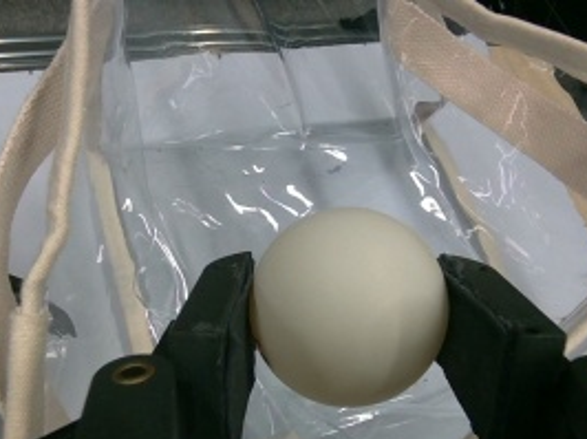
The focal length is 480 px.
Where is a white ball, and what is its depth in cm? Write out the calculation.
Location: (349, 303)
Opposite edges: (252, 307), (446, 307)
Span in the image = 446 - 252 = 194 px
Physical span ≈ 3.6 cm
Distance = focal length · physical span / span in the image = 480 · 3.6 / 194 = 8.9 cm
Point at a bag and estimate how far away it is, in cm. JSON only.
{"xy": [217, 137], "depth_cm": 32.4}
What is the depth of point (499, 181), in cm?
36.9
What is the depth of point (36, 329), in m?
0.096
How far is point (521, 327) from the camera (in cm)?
7.1
